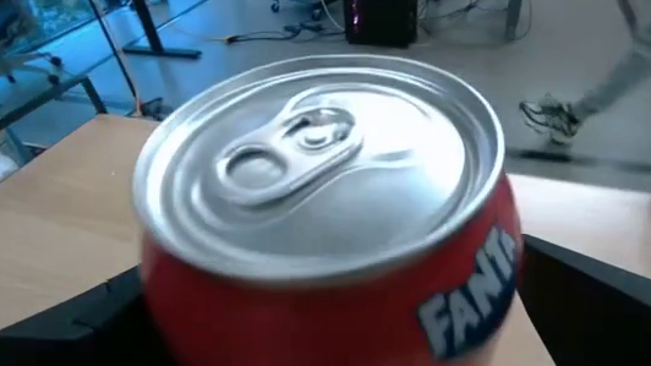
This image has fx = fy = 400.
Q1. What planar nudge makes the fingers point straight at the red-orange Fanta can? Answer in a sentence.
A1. Go 12 millimeters left and 24 millimeters up.

